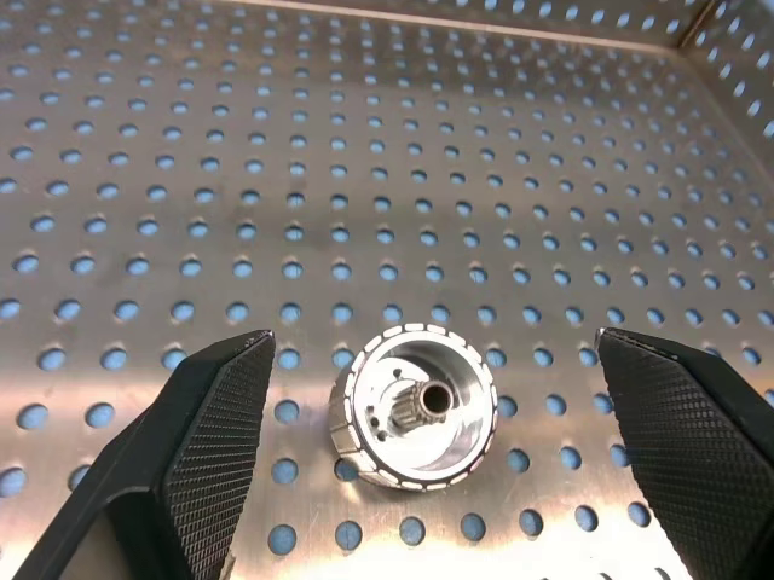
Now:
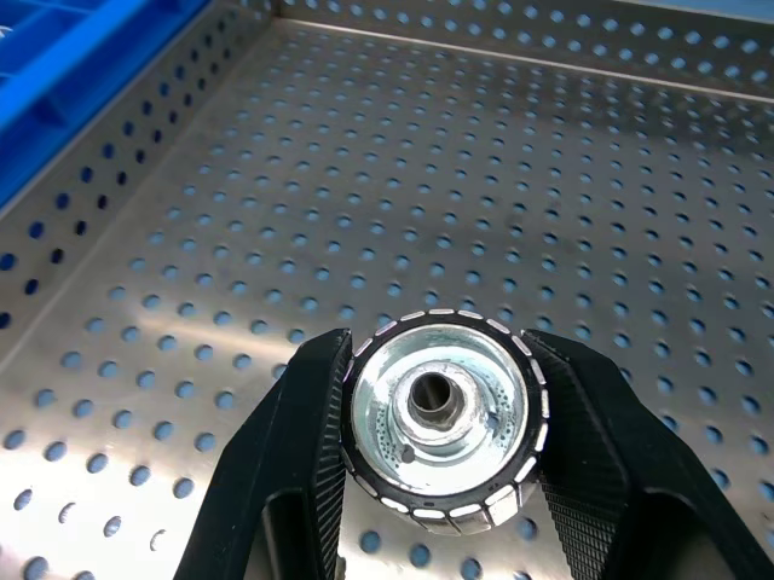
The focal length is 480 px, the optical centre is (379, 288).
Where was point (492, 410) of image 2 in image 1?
moved
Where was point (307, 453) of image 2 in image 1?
on the gripper
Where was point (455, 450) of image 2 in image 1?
moved
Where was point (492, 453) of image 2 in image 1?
moved
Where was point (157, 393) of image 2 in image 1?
out of view
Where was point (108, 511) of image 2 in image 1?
out of view
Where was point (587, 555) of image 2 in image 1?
on the gripper
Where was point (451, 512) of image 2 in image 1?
moved
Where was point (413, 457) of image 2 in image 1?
moved
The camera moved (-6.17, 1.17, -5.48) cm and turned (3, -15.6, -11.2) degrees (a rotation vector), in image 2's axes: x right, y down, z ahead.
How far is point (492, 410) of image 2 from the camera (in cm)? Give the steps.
Match in image 1: it moved, so can't triangulate
Depth by eye ≈ 8.1 cm
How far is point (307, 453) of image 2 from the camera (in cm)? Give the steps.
Match in image 1: it moves with the camera, so can't triangulate
Depth by eye ≈ 6.3 cm
